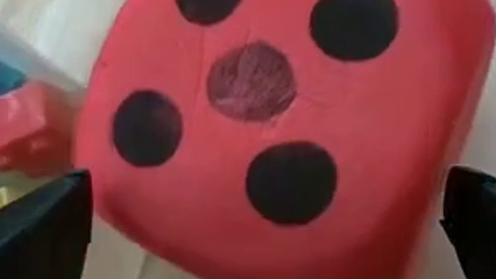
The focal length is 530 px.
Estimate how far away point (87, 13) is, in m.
0.232
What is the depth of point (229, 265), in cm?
9.9
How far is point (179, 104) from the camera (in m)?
0.110
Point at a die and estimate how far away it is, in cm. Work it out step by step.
Pixel: (266, 109)
Edge pixels: (106, 40), (445, 169)
Size in pixels = √((445 - 106)² + (169 - 40)²) = 363 px
Physical size ≈ 7.6 cm
Distance from the camera = focal length · physical size / size in pixels = 530 · 7.6 / 363 = 11.1 cm
